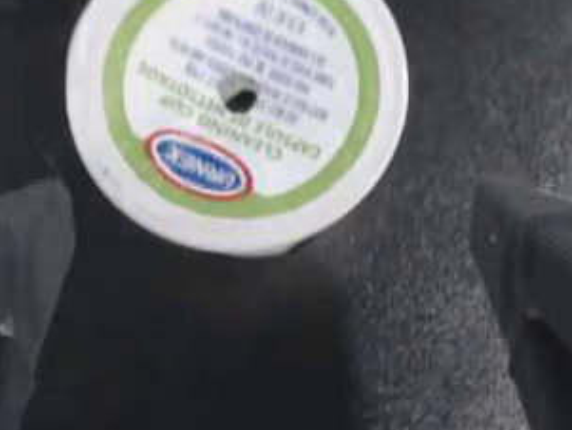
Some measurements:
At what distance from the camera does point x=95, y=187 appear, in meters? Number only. 0.216
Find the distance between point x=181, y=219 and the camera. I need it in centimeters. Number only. 17.1
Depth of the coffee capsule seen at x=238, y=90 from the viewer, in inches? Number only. 7.0
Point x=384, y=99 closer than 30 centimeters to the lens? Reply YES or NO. YES
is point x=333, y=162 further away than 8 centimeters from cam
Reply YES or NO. YES
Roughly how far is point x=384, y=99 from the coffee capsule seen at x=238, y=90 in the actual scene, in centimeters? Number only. 2.2
